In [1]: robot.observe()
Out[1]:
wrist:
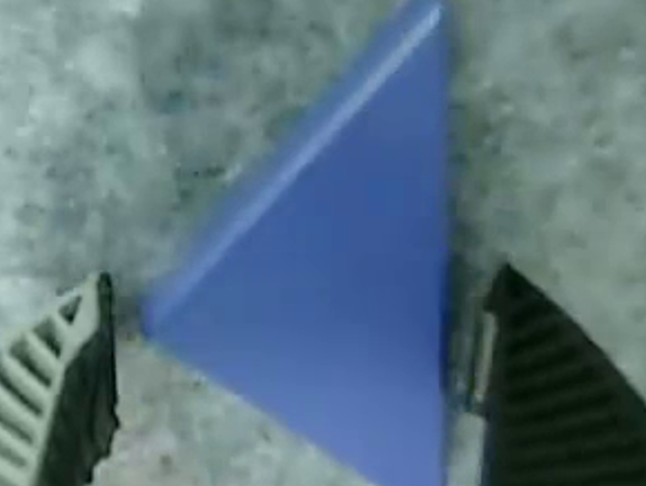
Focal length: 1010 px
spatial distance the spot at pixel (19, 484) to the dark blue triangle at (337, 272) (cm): 4.1
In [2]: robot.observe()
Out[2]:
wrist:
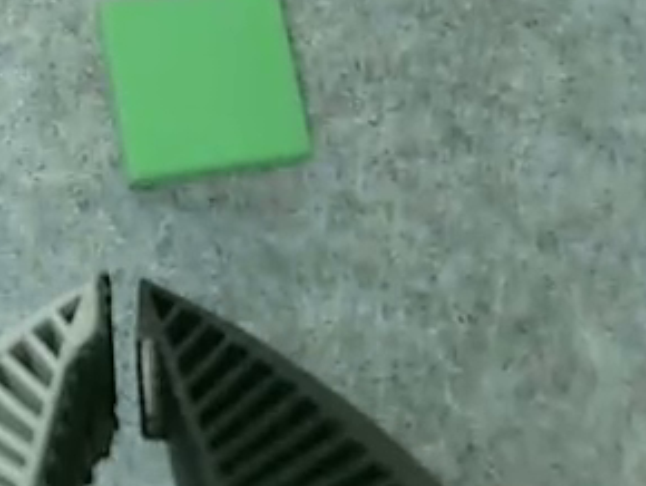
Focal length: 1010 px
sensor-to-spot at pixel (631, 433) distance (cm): 20.2
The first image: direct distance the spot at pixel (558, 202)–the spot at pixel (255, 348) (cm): 4.0
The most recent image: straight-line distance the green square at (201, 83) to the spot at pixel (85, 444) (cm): 8.0
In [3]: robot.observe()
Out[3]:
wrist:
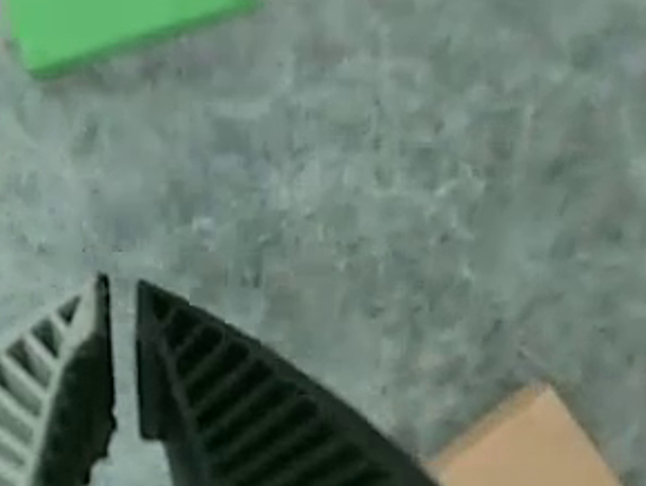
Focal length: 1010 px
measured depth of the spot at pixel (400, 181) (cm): 15.7
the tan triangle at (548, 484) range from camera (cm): 15.9
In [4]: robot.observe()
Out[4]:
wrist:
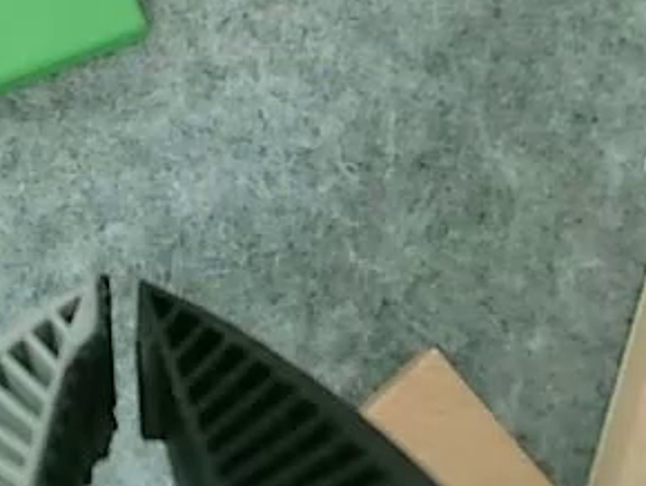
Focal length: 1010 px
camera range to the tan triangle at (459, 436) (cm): 17.2
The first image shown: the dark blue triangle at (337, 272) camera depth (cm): 11.3
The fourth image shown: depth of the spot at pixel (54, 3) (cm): 16.6
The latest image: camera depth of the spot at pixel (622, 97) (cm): 18.9
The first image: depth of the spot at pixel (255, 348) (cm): 11.6
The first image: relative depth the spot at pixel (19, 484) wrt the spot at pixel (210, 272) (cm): -2.1
